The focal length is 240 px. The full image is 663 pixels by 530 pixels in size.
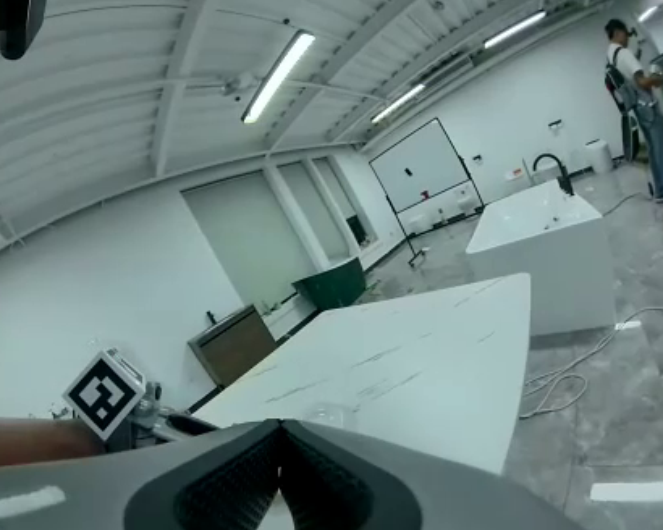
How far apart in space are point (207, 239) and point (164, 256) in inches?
26.12

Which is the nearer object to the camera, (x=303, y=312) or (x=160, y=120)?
(x=160, y=120)

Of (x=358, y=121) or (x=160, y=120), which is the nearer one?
(x=160, y=120)

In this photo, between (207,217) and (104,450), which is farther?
(207,217)

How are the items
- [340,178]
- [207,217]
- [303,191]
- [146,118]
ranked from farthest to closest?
[340,178] → [303,191] → [207,217] → [146,118]

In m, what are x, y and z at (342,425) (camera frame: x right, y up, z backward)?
(0.023, -0.237, -0.317)

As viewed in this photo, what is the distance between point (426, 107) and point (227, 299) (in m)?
5.58

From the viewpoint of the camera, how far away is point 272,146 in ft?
12.94

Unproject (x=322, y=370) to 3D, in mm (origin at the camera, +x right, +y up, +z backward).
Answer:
(-16, -243, -528)

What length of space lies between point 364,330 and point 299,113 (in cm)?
377.2

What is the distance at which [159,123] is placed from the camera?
204.1cm

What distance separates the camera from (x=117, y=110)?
5.226ft

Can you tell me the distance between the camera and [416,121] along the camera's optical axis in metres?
5.24

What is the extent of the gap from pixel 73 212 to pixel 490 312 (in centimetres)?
383.0

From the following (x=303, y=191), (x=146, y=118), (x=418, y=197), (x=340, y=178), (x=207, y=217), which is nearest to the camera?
(x=146, y=118)

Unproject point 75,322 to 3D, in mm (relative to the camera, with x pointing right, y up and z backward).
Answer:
(-2811, -530, -1759)

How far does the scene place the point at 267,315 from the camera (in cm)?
321.3

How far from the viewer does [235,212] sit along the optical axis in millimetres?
3586

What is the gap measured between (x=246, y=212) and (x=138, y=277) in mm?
1905

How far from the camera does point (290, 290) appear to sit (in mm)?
3827

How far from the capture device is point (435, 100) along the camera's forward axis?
4.81 meters

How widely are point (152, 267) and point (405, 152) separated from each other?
152.91 inches

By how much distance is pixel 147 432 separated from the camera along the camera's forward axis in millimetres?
165
